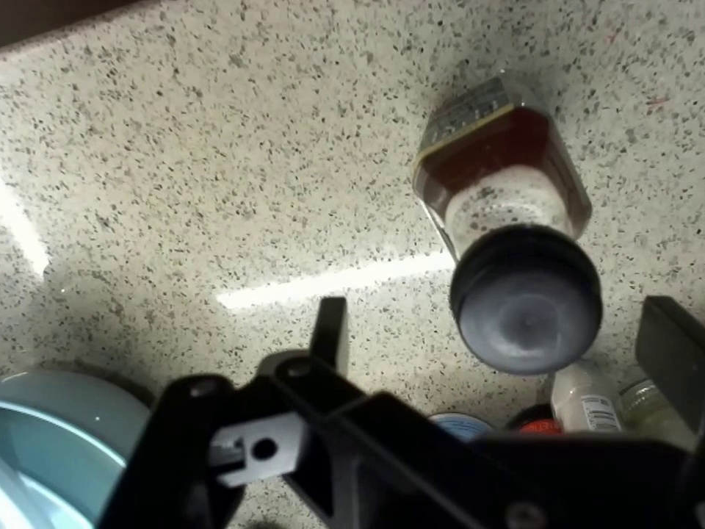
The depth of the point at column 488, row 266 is 14.2 cm.
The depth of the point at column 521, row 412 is 41.5 cm.
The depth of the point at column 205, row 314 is 42.5 cm.
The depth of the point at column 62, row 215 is 40.7 cm.
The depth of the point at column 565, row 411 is 35.5 cm.
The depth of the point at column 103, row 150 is 37.9 cm.
